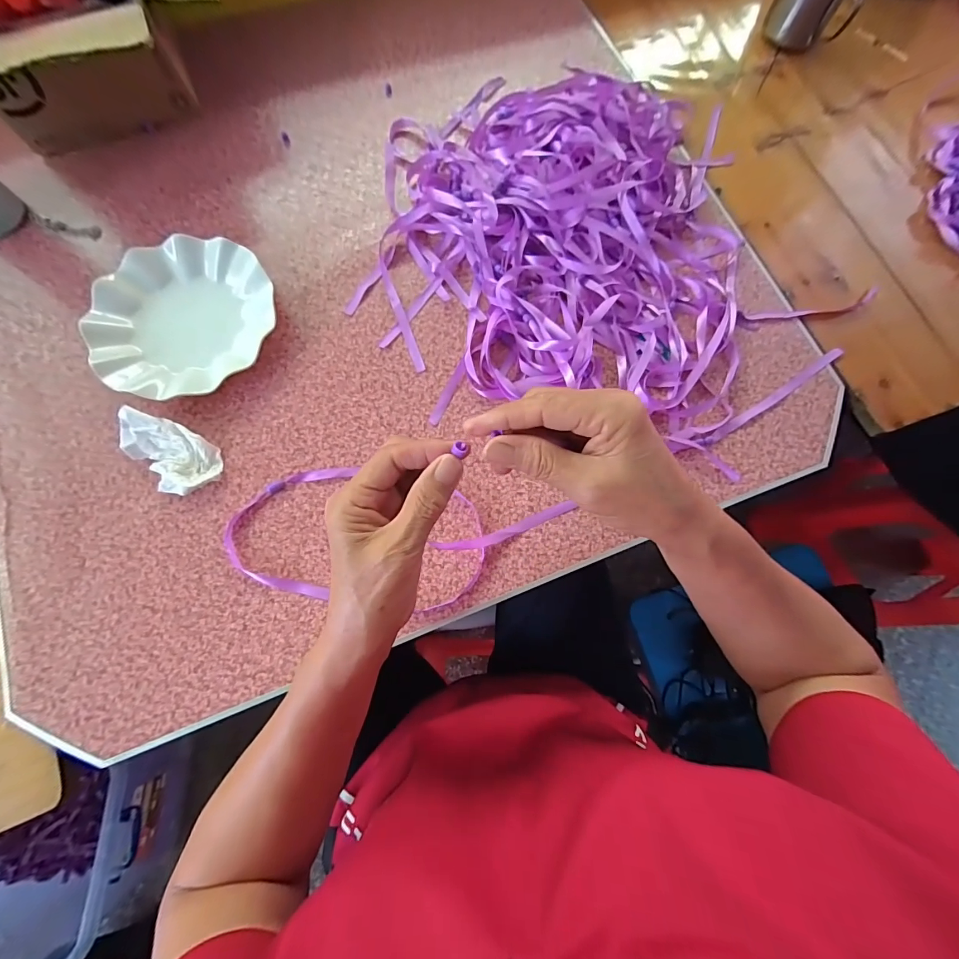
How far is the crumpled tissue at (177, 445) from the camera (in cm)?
40.2
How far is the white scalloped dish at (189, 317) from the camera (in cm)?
43.9
